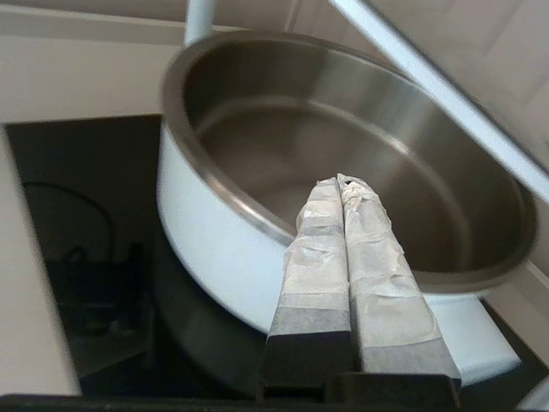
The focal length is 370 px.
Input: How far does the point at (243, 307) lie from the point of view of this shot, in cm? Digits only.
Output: 26.0
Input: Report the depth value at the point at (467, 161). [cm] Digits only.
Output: 36.2
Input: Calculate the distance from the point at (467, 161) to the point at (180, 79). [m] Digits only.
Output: 0.284
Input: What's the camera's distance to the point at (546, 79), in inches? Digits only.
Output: 14.6
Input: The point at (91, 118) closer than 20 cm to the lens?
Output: nope
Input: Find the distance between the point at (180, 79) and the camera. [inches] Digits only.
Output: 11.0
